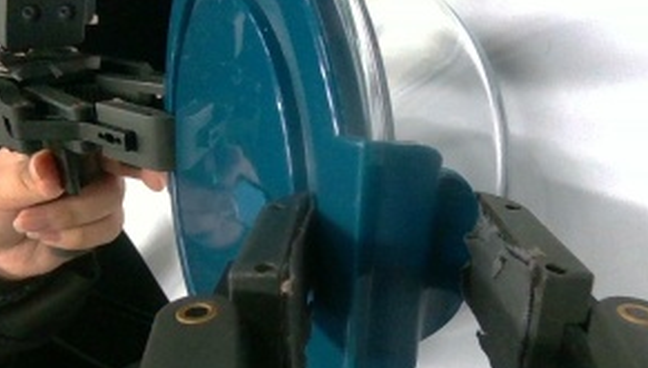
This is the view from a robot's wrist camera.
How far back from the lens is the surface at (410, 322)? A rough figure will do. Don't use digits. ninety-two millimetres
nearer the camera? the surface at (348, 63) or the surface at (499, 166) the surface at (348, 63)
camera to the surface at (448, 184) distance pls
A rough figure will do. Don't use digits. one hundred millimetres
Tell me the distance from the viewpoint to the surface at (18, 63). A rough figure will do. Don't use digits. two hundred thirty-seven millimetres
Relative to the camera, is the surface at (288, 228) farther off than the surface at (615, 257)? nope
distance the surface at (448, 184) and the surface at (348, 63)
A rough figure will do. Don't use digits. thirty-two millimetres
